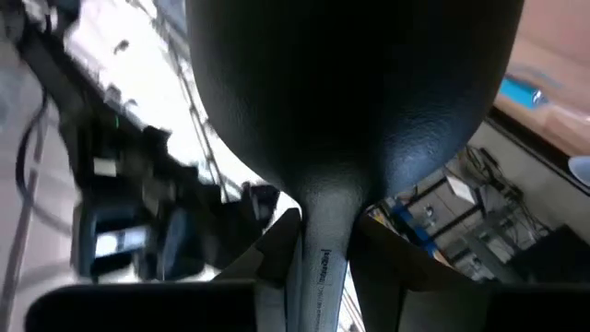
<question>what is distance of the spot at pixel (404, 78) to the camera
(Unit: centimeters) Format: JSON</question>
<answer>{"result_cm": 6.6}</answer>
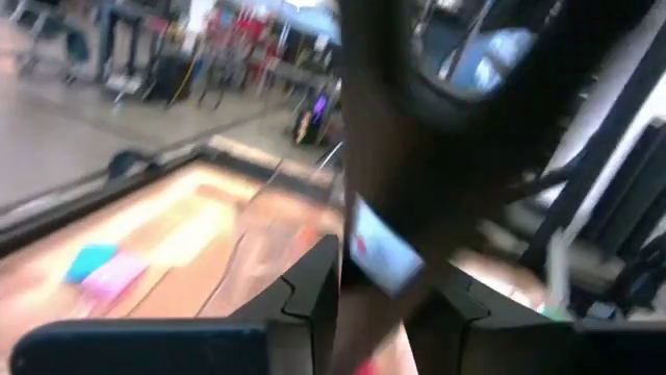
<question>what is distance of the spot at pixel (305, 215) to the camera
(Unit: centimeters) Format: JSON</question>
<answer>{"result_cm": 61.1}</answer>
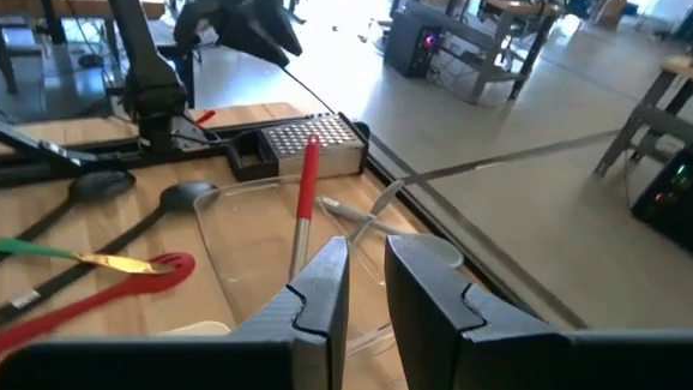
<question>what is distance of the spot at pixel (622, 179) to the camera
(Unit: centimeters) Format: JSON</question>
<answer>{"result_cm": 284.1}</answer>
